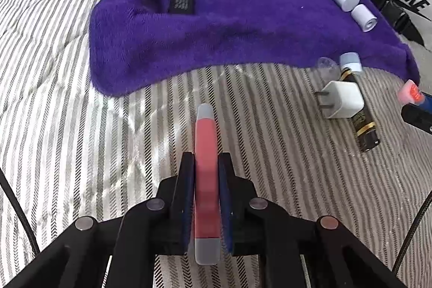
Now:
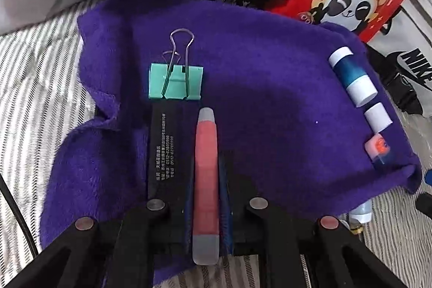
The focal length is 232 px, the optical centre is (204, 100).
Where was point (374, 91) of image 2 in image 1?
out of view
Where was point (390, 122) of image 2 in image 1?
[373, 17]
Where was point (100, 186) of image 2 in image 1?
out of view
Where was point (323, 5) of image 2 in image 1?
out of view
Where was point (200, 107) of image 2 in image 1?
out of view
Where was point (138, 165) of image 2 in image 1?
[164, 8]
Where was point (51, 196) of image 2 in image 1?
out of view
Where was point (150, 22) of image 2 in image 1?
out of view
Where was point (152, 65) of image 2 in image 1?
out of view
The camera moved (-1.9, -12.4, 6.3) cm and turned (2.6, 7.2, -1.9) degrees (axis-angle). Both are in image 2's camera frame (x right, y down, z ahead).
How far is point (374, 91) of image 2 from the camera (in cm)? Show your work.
Same point in image 1: out of view, so can't triangulate
Depth by eye ≈ 22.7 cm
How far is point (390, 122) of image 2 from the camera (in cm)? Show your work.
Same point in image 1: (373, 17)
Lens distortion: too large to triangulate
Depth by eye ≈ 21.6 cm
